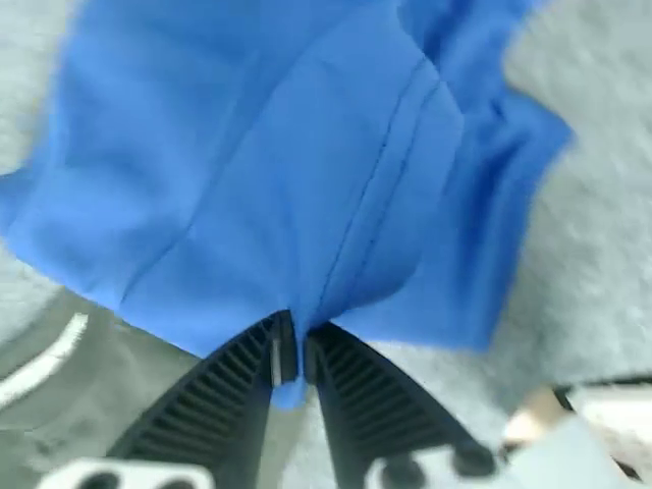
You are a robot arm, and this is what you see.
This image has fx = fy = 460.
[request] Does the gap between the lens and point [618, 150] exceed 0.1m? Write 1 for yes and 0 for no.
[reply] 1
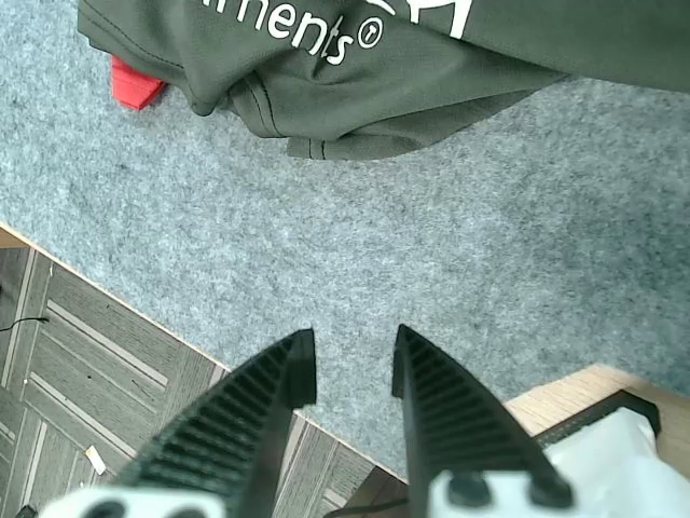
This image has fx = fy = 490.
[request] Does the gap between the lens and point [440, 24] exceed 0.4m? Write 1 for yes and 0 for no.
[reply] 0
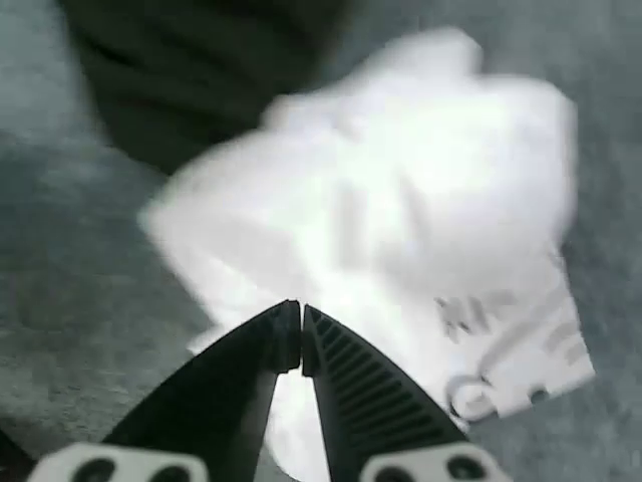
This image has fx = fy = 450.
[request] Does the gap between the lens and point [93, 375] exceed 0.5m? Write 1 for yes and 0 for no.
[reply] 0
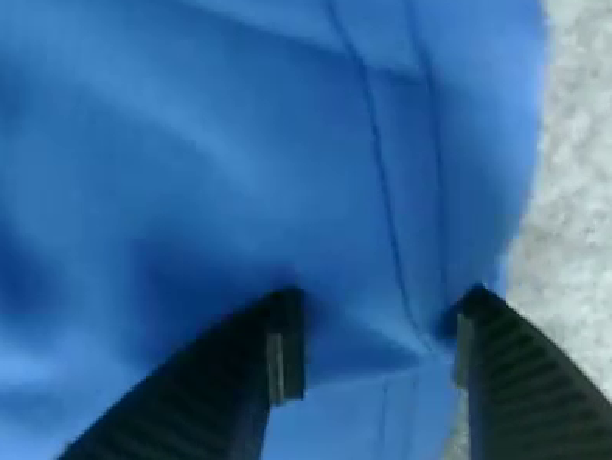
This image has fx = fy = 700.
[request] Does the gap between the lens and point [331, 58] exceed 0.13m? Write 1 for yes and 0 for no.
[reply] 0
